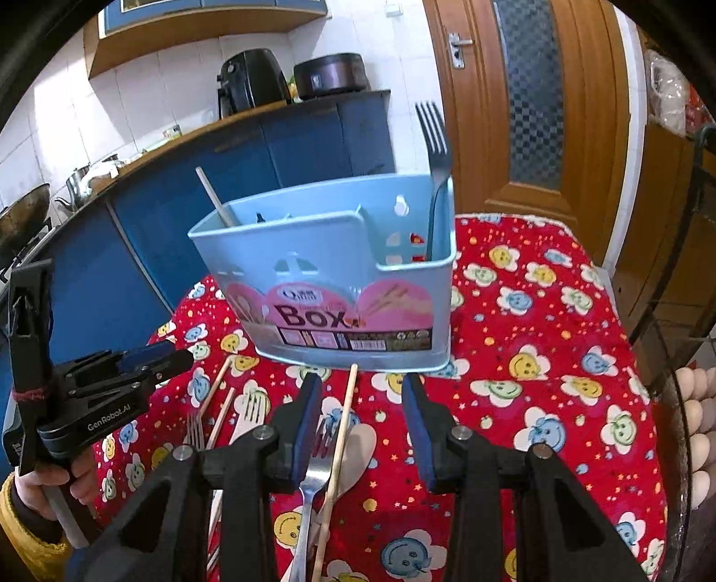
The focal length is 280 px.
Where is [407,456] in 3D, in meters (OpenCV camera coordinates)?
(0.033, 0.108, 0.157)

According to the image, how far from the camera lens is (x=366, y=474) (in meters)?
0.15

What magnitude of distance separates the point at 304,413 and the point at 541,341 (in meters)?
0.22

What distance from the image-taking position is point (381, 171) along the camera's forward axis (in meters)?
1.26

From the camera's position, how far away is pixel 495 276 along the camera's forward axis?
0.926 ft

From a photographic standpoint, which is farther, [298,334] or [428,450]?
[298,334]

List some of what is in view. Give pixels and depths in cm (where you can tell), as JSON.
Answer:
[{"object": "fork", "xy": [314, 467]}, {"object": "chopstick", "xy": [341, 440], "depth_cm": 16.0}, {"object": "wooden spoon", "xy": [359, 454], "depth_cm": 16.1}]

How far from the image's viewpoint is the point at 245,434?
0.07 metres

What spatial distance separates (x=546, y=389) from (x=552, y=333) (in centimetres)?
7.0

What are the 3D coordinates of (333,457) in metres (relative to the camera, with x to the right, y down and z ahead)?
(-0.016, 0.106, 0.154)

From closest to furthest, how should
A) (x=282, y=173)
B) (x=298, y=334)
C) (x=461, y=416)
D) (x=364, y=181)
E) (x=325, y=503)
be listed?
(x=325, y=503) → (x=461, y=416) → (x=364, y=181) → (x=298, y=334) → (x=282, y=173)

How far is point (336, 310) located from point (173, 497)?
0.15 meters

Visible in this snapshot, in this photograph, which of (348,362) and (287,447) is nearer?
(287,447)

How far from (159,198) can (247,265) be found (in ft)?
1.69

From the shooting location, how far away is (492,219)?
1.140ft

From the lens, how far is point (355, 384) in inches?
8.00

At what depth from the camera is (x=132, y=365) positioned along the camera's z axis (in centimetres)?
15.9

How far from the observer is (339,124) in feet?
3.04
